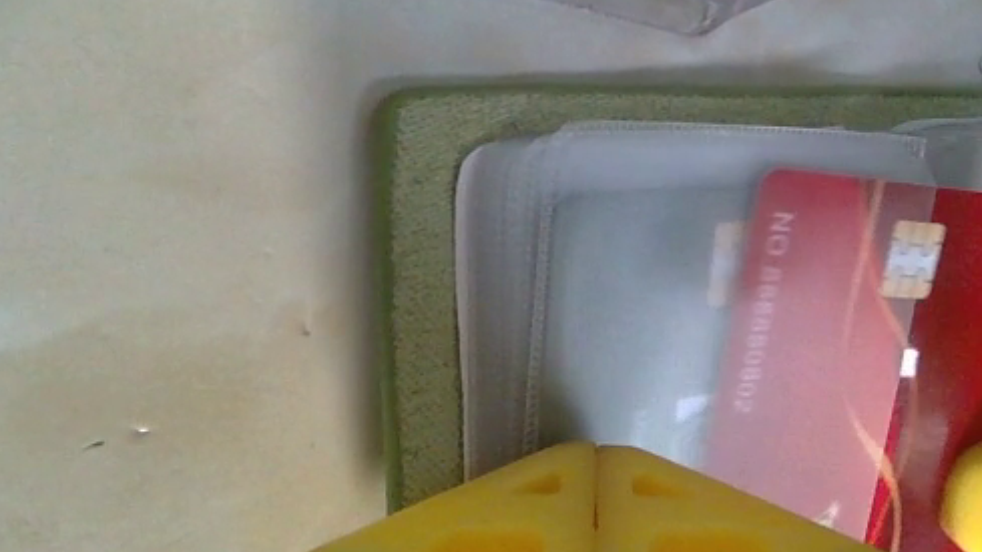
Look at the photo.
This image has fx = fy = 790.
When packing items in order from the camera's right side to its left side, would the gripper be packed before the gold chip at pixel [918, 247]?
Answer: no
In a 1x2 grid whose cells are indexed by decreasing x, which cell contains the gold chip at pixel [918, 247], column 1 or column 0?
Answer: column 0
